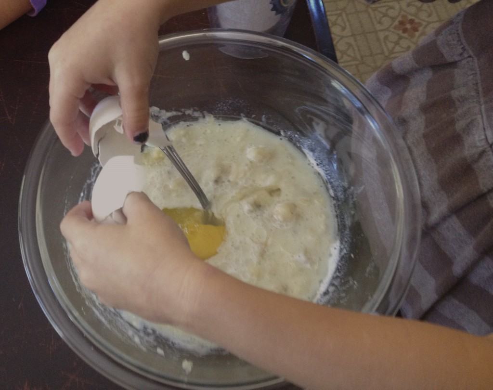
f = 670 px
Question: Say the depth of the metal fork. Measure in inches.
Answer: 18.8

